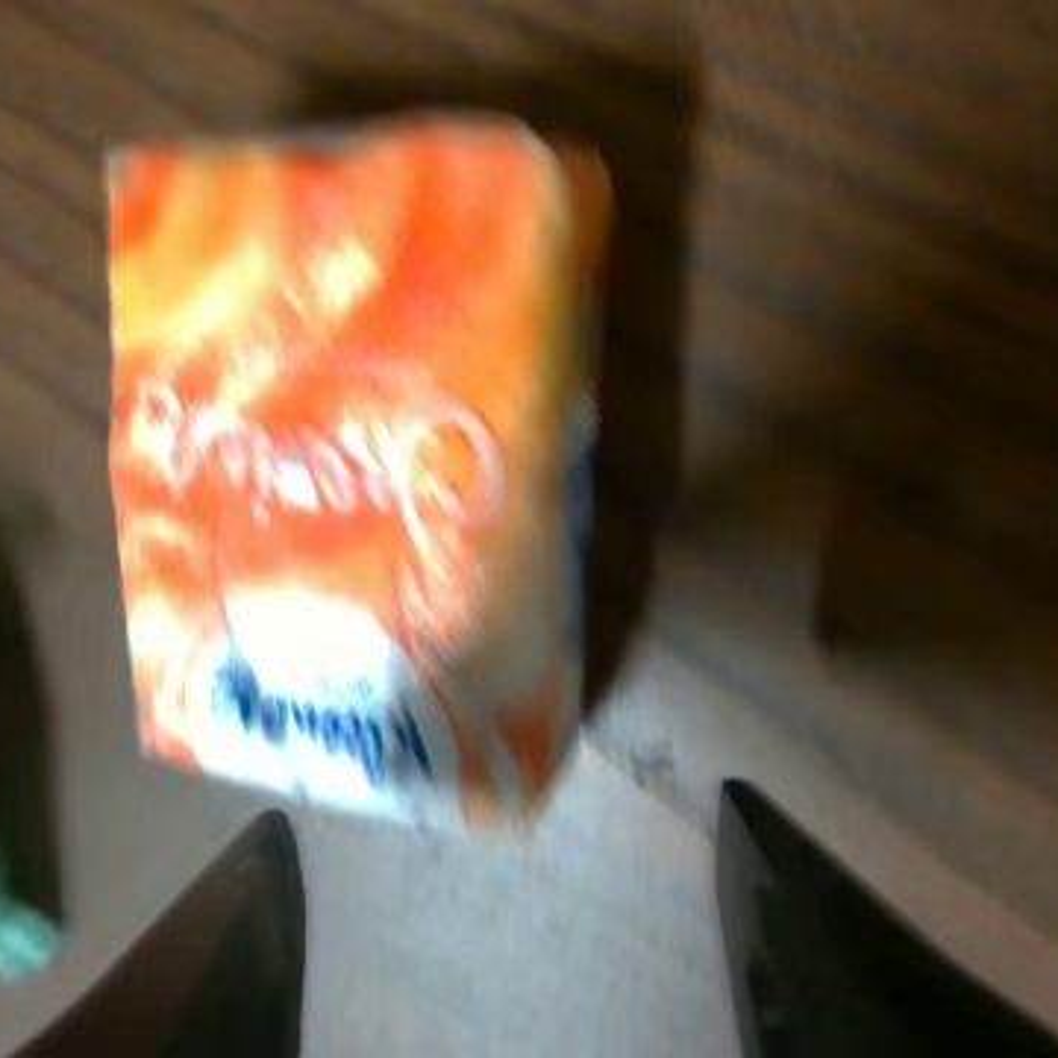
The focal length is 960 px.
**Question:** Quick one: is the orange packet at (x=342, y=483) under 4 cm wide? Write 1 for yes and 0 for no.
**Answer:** 0

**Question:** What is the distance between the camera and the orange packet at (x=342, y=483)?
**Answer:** 10.1 cm

